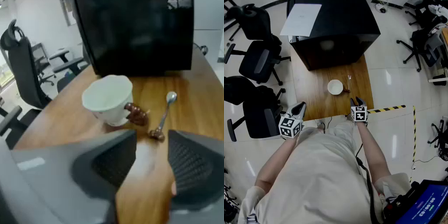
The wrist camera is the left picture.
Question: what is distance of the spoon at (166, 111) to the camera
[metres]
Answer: The spoon at (166, 111) sits about 0.238 m away.

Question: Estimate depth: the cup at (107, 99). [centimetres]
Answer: The cup at (107, 99) sits about 27.3 cm away.

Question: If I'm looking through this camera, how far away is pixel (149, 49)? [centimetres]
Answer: Close to 27.1 cm.

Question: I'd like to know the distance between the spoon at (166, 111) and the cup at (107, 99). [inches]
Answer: About 5.7 in, straight-line.

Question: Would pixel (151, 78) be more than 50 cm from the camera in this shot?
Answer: no

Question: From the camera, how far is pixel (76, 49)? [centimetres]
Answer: 258.7 cm or so.

